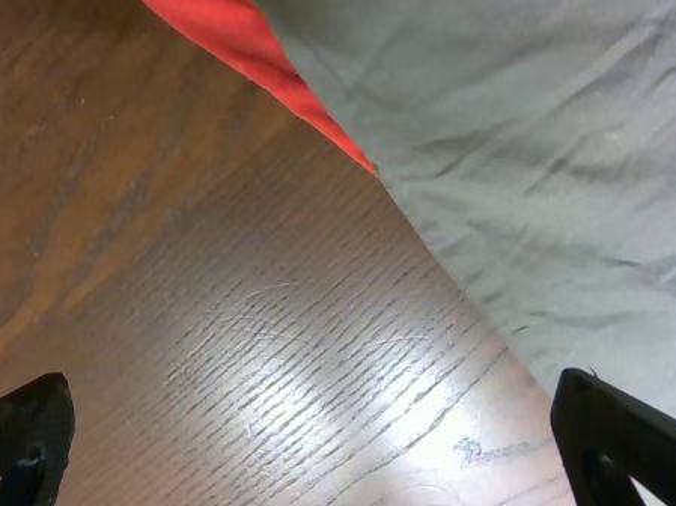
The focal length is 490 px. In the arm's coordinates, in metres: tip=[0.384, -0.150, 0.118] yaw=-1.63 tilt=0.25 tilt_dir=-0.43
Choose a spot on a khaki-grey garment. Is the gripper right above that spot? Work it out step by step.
Khaki-grey garment: pixel (559, 97)
Going straight down, the gripper lands at: (283, 256)
Error right in the image ≈ 0.109 m
Error up in the image ≈ 0.070 m
Image right, in the arm's axes = (cos(yaw), sin(yaw)) = (cos(-1.63), sin(-1.63)) = (-0.059, -0.998)
Image up, in the arm's axes = (-sin(yaw), cos(yaw)) = (0.998, -0.059)
Move = error right × image right + error up × image up = 0.109 × (-0.059, -0.998) + 0.070 × (0.998, -0.059) = (0.063, -0.113) m
New position = tip + move = (0.384, -0.150) + (0.063, -0.113) = (0.447, -0.263) m
Length of the move = √(0.063² + (-0.113)²) = 0.129 m
Lined up (within 0.02 m)? 0.129 ≥ 0.02, so no
